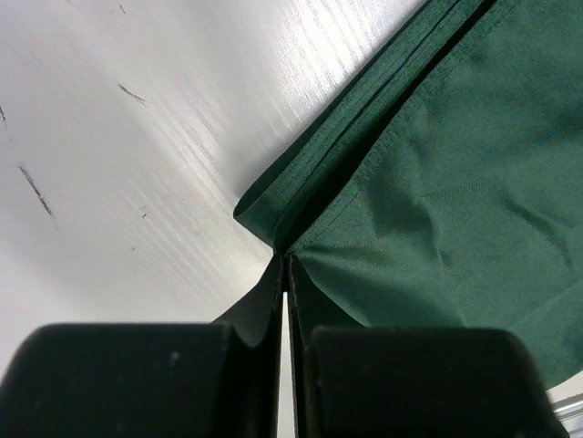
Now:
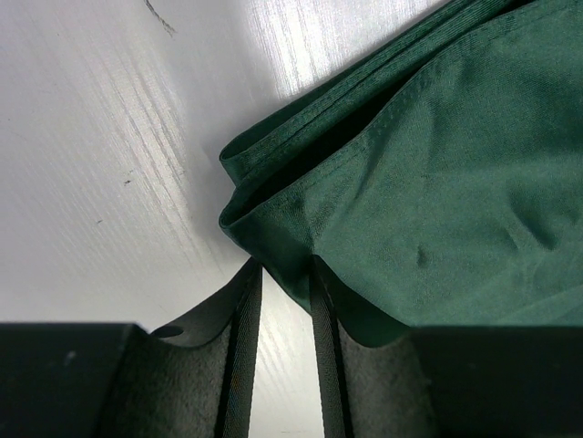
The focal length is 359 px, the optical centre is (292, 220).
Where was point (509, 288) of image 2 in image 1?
[521, 248]
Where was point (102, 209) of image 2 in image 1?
[133, 238]
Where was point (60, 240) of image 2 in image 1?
[111, 266]
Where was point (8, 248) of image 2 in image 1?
[80, 278]
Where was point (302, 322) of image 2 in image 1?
hidden
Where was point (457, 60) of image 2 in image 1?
moved
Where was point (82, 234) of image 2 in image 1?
[125, 260]
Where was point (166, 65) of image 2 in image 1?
[146, 125]
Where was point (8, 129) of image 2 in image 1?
[59, 195]
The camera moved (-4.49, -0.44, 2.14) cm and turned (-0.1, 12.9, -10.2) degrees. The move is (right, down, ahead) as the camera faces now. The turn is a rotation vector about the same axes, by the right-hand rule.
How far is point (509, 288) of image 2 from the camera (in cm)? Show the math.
Match in image 1: (521, 248)
Lens distortion: small
Without the rotation = (521, 248) rotated by (0.1, -12.9, 10.2) degrees = (413, 274)
Disparity in x = 413 - 509 = -96 px
Pixels from centre = 413 - 292 = 121 px
Depth = (focal length · move right - pixels from centre · move ahead) / disparity = (359 · (-4.49) - 121 · 2.14) / (-96) = (-1611.91 - 258.94) / (-96) = -1870.85 / (-96) = 19.5 cm
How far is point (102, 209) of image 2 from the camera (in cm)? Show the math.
Match in image 1: (133, 238)
Lens distortion: small
Without the rotation = (133, 238) rotated by (0.1, -12.9, 10.2) degrees = (23, 200)
Disparity in x = 23 - 102 = -79 px
Pixels from centre = 23 - 292 = -269 px
Depth = (focal length · move right - pixels from centre · move ahead) / disparity = (359 · (-4.49) - (-269) · 2.14) / (-79) = (-1611.91 - (-575.66)) / (-79) = -1036.25 / (-79) = 13.1 cm
